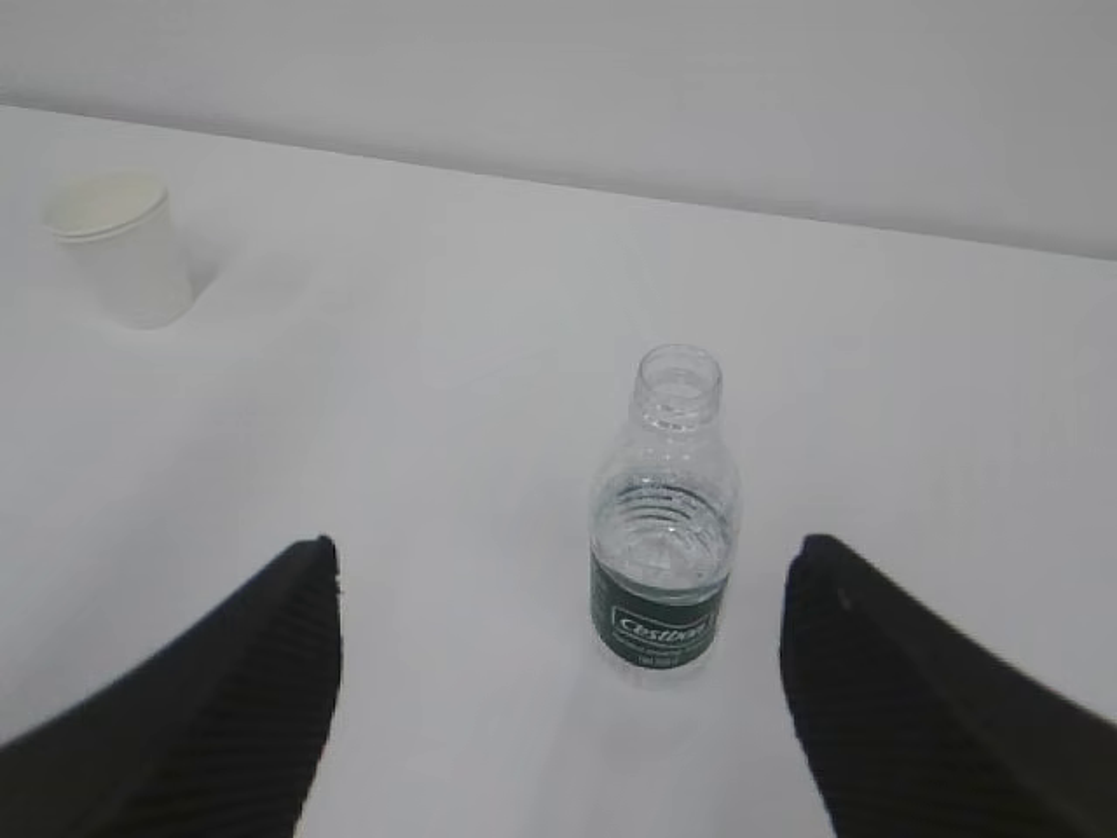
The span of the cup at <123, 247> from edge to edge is 6.3 cm.
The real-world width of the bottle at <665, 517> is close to 5.6 cm.
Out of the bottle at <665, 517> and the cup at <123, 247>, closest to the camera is the bottle.
